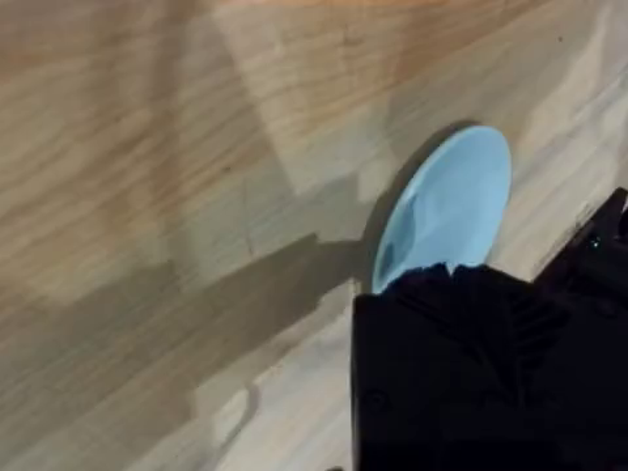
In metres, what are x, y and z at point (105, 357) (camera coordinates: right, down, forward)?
(-0.060, 0.035, 0.140)

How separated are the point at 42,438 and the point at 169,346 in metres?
0.04

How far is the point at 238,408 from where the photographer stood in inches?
7.57

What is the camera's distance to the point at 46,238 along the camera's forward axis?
0.379 ft

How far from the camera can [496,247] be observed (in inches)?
12.49

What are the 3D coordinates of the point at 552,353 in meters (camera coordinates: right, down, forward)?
(0.069, 0.034, 0.134)

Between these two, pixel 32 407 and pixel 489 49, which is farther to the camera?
pixel 489 49

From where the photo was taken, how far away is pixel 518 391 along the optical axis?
122 millimetres

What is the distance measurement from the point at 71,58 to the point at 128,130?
2.0 centimetres

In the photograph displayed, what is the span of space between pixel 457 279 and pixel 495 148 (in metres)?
0.10

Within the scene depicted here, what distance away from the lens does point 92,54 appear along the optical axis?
10.6 centimetres

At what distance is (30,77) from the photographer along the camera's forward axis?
10.1cm

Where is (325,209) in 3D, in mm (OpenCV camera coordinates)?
(4, -10, 180)

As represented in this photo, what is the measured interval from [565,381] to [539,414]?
0.057ft

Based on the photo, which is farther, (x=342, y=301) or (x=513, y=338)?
(x=342, y=301)

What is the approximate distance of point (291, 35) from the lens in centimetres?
13.8

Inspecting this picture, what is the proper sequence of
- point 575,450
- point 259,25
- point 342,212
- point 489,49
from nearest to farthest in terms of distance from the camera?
point 575,450 < point 259,25 < point 342,212 < point 489,49

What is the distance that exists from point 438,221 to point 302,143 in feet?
0.34

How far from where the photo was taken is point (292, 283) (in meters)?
0.18

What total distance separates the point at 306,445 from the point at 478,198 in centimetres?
15.8

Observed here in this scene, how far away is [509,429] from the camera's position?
4.16 inches

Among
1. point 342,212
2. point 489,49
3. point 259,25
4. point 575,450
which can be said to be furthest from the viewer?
point 489,49

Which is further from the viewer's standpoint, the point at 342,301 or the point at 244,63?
the point at 342,301
